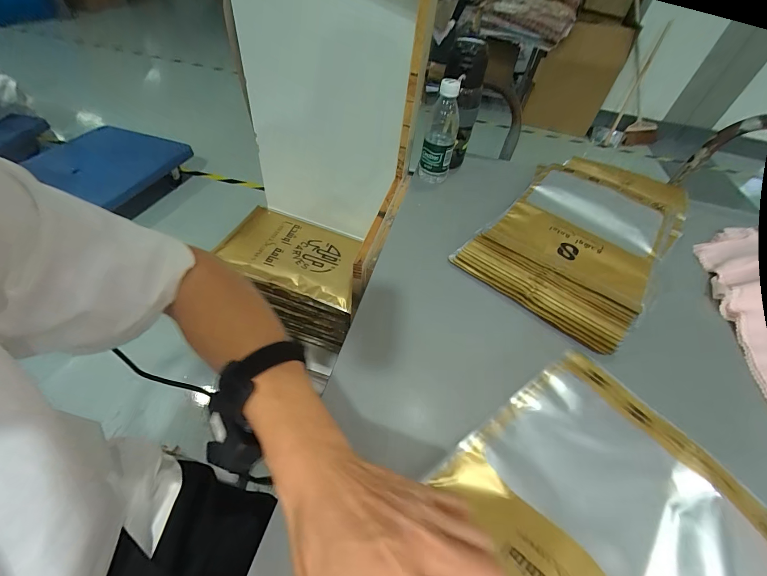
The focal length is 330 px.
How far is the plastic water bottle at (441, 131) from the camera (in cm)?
62.9
